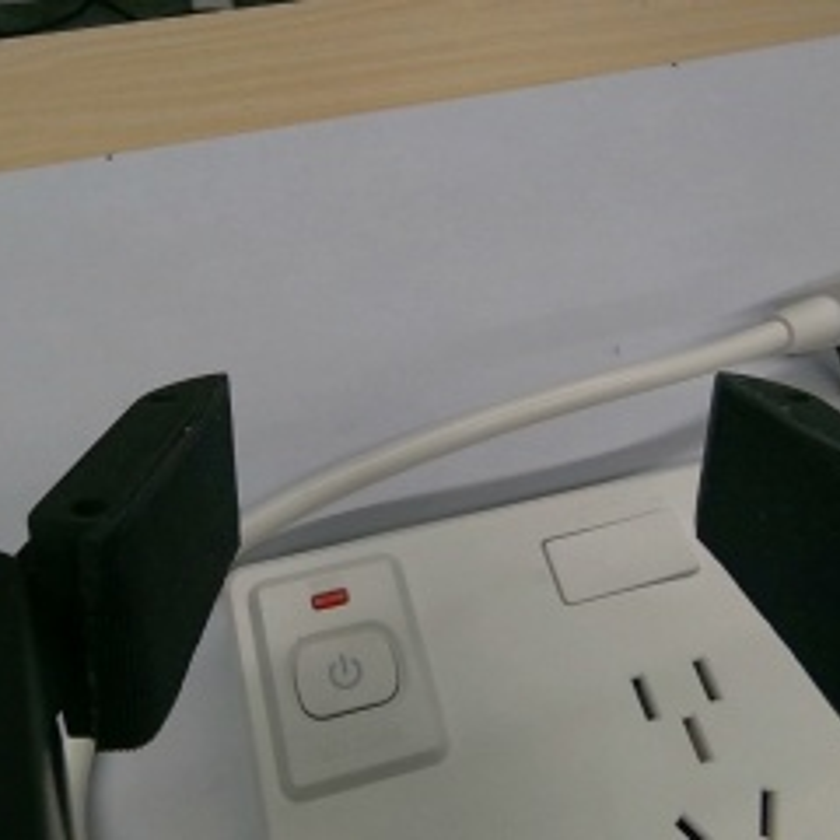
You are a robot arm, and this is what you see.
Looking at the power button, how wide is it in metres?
0.017 metres

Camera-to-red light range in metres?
0.142 metres

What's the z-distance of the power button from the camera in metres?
0.137 metres

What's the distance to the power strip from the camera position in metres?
0.139 metres

